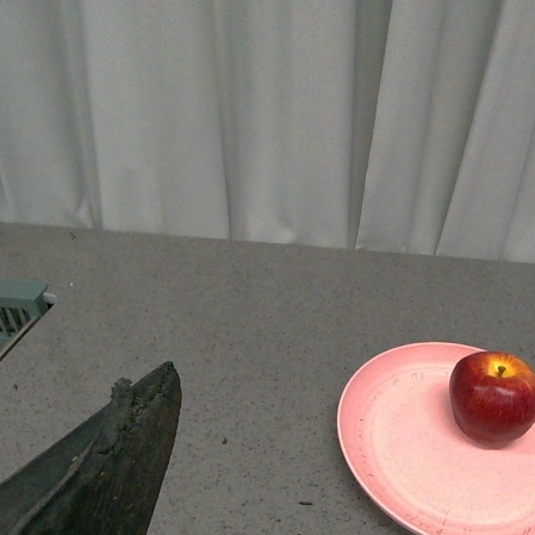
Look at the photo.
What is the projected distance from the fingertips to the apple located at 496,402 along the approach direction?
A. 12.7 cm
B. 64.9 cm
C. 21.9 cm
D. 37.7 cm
C. 21.9 cm

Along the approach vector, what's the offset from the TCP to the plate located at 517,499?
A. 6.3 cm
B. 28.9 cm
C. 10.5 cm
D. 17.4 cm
D. 17.4 cm

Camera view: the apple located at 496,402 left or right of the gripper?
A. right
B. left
A. right

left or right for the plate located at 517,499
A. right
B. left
A. right

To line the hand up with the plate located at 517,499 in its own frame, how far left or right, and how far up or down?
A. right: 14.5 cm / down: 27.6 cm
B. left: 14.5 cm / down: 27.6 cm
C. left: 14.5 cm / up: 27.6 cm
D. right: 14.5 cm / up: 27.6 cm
A. right: 14.5 cm / down: 27.6 cm

